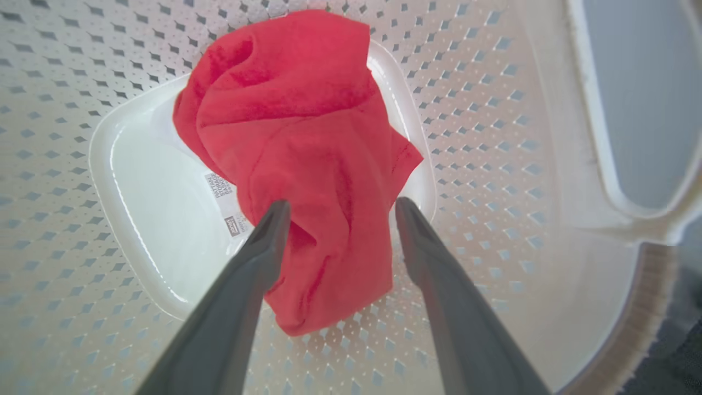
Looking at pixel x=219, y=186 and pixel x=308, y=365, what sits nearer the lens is pixel x=308, y=365.
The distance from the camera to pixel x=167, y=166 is 21.8 centimeters.
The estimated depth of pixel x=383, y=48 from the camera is 21.2 centimeters.
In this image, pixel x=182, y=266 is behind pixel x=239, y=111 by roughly 6.8 centimeters.
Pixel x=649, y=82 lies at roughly 24.8 centimeters from the camera.
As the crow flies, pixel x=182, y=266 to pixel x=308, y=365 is 13.8 centimeters.
